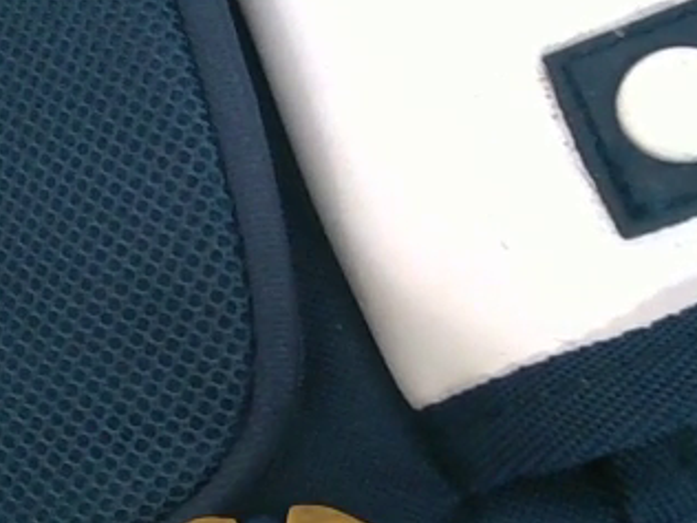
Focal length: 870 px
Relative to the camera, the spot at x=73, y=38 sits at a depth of 0.107 m.
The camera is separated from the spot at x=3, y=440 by 0.101 m.
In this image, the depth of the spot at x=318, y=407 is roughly 0.113 m.
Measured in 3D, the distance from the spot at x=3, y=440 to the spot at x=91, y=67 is 0.048 m.
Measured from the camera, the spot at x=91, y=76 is 0.107 m away.
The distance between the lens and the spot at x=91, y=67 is 0.107 m.
